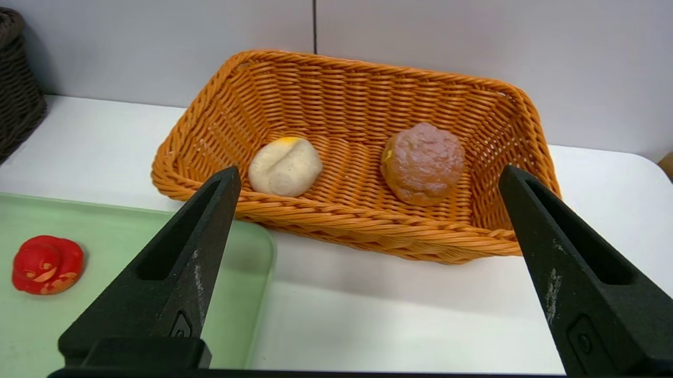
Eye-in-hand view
If a robot correctly reported which side of the duck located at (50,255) the brown bun is on, what did it report, right or left?

Right

Splitting the image with a vertical line between the brown bun and the duck, is the brown bun in the left or right part?

Right

If the robot must leave behind whichever item appears nearer the top of the photo, which of the brown bun or the duck does it take?

The duck

If y grows downward from the top of the photo, does the brown bun have a bigger y than the duck?

No

